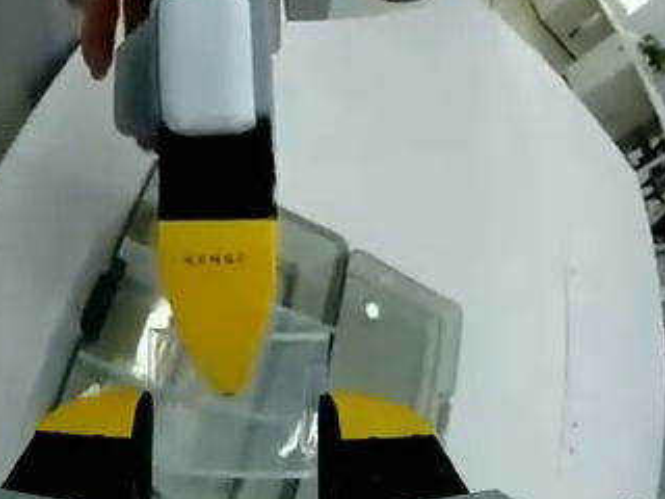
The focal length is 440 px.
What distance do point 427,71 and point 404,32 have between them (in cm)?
5.7

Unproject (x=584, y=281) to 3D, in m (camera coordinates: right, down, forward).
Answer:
(0.360, 0.054, 0.548)

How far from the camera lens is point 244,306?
10.9 centimetres

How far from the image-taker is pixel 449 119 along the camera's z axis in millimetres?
450

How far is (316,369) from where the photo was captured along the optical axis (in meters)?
0.227

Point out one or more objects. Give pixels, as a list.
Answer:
- clear divider [264,431]

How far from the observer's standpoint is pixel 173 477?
0.194 m

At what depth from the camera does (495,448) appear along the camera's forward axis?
348 mm

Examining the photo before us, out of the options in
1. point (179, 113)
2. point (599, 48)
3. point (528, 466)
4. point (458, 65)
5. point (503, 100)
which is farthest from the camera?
point (599, 48)

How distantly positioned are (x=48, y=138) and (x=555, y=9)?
481.4cm

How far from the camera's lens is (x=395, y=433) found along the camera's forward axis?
0.290 feet

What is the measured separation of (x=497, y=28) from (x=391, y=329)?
64.9cm

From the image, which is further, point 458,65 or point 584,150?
point 584,150

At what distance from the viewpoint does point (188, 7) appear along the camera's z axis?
8.0cm

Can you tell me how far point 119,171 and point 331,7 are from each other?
0.158 meters

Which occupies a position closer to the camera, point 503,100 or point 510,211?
point 510,211

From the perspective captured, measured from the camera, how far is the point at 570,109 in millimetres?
775

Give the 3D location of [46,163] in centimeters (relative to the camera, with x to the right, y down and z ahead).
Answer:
(-15.7, -4.6, 20.3)
